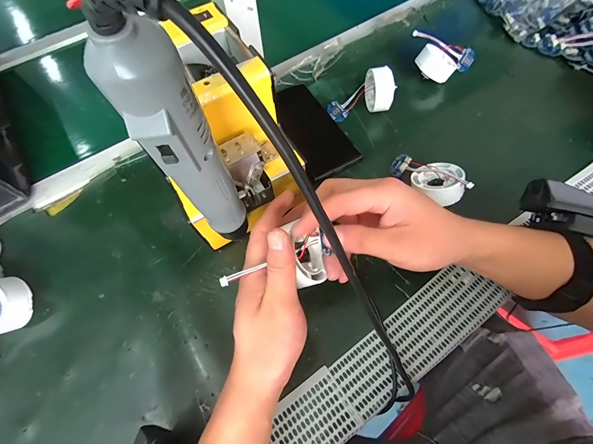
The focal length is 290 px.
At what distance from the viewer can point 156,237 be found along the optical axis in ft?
1.108

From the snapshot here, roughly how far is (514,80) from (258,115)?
49.8 cm

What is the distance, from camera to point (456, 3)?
519mm

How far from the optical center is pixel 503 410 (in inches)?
15.18

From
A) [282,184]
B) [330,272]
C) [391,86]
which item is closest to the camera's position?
[330,272]

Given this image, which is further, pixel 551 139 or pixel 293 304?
pixel 551 139

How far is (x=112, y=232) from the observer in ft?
1.143

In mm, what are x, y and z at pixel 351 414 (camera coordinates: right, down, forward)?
(48, 168, 255)

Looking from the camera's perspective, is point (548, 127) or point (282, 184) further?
point (548, 127)

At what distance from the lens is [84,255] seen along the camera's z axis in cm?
34.3

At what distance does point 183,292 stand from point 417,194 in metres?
0.247

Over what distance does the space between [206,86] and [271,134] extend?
172mm

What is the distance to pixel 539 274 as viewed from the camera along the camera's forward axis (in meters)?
0.248

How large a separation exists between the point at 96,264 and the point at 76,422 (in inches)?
6.03

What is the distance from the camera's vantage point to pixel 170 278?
31.6 centimetres

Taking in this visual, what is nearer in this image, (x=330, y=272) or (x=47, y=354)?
(x=330, y=272)

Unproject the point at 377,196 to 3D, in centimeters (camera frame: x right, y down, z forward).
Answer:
(6.0, -1.9, 21.7)

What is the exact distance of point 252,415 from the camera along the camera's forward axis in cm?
19.9

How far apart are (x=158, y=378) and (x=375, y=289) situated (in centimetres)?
22.9

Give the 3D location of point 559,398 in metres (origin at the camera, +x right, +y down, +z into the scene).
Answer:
(0.340, 0.228, 0.378)

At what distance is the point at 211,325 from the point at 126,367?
0.090m

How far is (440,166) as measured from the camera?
335 mm

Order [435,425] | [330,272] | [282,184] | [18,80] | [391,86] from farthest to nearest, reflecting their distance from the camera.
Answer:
[18,80] > [435,425] > [391,86] > [282,184] > [330,272]
